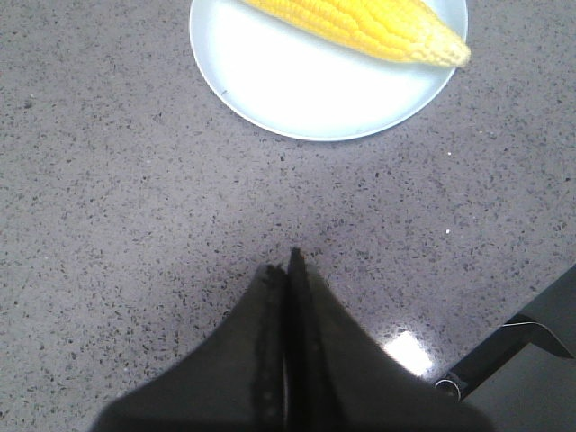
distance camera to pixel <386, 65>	11.8 inches
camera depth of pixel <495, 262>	10.3 inches
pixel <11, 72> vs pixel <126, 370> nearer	pixel <126, 370>
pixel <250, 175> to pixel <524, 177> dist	6.7 inches
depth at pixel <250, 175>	11.2 inches
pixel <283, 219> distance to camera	10.9 inches
